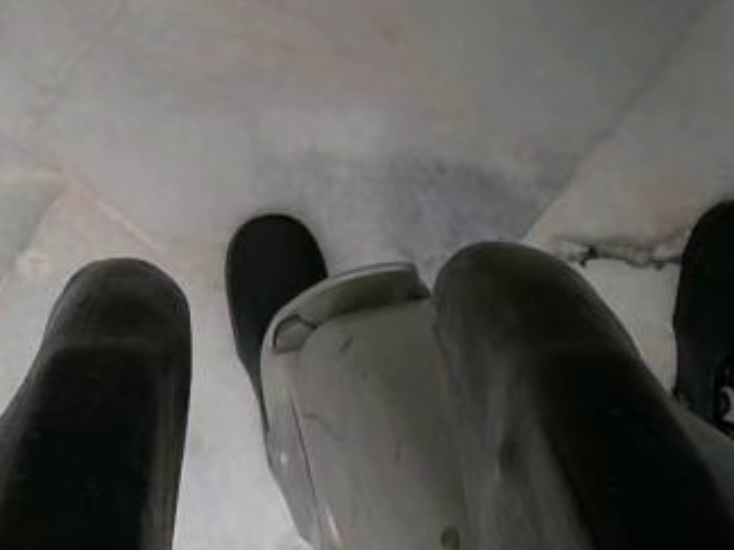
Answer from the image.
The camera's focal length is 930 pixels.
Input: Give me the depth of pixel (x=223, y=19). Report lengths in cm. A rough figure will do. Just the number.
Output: 60
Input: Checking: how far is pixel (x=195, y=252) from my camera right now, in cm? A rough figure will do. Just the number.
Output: 61
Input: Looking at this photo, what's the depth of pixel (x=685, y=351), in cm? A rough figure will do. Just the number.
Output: 66
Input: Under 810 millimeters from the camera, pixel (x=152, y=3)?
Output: Yes.
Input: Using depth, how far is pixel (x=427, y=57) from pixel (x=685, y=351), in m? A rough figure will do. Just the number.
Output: 0.27
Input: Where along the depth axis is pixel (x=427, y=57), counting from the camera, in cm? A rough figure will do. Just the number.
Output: 62
